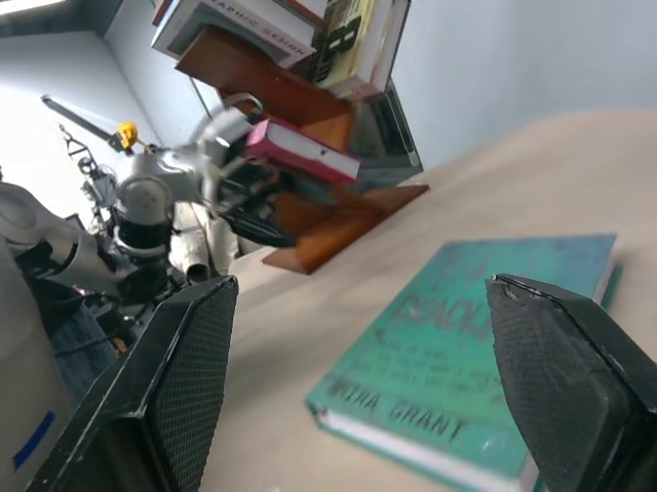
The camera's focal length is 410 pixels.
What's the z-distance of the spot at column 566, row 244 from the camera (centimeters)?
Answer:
33.7 cm.
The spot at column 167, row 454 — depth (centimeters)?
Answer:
6.2 cm.
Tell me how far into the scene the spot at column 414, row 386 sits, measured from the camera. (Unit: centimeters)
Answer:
27.1 cm.
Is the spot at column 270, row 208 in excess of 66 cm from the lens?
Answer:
No.
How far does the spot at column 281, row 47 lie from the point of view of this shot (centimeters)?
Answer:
51.9 cm.
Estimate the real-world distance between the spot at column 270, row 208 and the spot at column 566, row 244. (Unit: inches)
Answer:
11.8 in.
